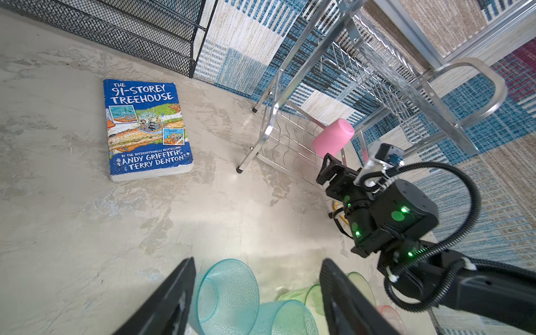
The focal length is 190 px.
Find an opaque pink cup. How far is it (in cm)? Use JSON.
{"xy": [334, 137], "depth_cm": 53.0}
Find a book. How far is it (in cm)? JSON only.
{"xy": [149, 148], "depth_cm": 33.9}
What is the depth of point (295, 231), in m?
0.46
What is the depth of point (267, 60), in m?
0.56
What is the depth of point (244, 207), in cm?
41.6
